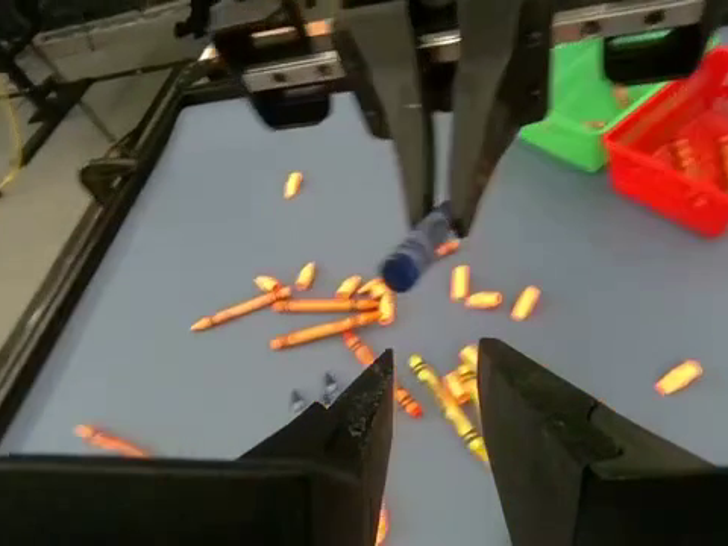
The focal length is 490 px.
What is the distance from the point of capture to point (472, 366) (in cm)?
34.1

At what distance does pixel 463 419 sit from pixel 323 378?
0.110 m

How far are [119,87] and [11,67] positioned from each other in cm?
49.9

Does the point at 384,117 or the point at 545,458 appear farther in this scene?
the point at 384,117

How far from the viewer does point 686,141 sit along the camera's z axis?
0.417 meters

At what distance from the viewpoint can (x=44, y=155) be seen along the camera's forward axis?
2.510m

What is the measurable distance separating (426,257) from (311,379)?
0.281 metres

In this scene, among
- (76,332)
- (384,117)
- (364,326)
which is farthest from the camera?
(76,332)

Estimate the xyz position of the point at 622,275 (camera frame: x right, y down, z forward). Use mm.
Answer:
(193, 2, 361)

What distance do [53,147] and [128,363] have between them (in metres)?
2.609

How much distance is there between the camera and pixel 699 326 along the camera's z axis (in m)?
0.322

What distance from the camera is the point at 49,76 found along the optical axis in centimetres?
277.7

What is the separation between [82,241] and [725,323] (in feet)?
1.933

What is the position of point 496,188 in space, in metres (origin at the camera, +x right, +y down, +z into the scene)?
(0.121, -0.077, 0.446)

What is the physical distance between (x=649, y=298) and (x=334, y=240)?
26.3 centimetres

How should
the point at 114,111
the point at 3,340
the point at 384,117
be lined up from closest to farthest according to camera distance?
the point at 384,117 → the point at 3,340 → the point at 114,111

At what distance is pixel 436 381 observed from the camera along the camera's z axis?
0.343 meters

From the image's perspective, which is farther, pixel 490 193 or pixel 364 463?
pixel 490 193

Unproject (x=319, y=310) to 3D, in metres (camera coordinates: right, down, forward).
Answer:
(-0.037, 0.031, 0.407)

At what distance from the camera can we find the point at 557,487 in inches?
2.63

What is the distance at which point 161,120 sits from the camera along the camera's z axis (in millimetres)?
651

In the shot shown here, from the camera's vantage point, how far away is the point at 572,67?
477mm

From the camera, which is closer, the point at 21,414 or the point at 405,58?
the point at 405,58
